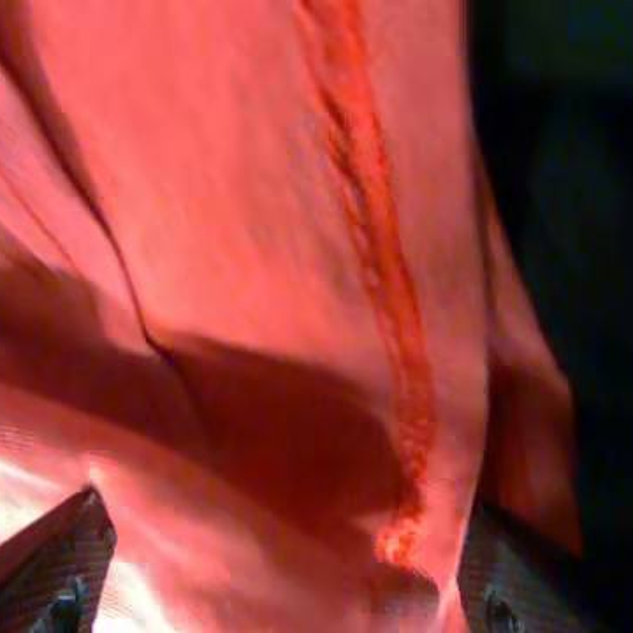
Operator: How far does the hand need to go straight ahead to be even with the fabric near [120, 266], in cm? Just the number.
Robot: 1.2
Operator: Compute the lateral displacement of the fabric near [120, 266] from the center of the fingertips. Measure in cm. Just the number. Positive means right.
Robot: -2.5
